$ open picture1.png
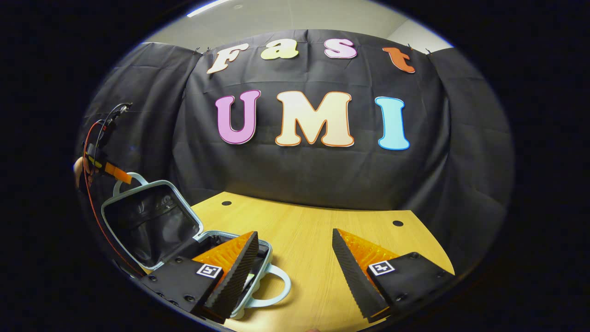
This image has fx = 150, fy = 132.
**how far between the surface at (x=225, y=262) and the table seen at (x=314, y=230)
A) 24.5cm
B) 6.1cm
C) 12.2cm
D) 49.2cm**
D

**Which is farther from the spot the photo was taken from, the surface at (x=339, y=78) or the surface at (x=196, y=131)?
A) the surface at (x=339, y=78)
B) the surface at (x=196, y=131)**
B

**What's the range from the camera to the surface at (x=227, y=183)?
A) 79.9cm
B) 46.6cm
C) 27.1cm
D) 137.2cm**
A

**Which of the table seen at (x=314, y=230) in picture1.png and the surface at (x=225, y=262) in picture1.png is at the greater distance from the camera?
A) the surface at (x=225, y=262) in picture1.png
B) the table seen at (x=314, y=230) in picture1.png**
B

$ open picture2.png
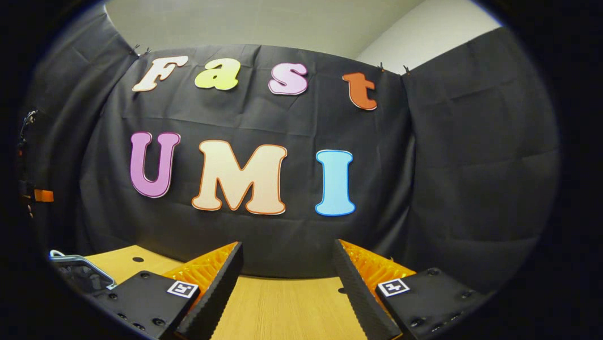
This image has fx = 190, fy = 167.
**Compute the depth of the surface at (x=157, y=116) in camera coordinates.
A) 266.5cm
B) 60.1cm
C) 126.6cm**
B

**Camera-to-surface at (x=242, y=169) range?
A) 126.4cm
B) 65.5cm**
B

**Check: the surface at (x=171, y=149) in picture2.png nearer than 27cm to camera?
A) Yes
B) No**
B

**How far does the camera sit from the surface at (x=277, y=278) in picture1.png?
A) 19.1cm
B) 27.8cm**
B

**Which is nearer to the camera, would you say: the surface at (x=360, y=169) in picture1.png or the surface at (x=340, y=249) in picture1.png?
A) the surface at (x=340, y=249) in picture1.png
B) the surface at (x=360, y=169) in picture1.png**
A

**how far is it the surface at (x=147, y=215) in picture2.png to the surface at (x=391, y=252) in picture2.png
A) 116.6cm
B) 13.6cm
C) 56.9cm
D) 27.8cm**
A

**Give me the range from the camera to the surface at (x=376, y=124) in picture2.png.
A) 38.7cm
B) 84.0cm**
B

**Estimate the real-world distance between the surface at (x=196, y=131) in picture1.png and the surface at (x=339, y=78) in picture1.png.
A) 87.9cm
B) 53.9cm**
A

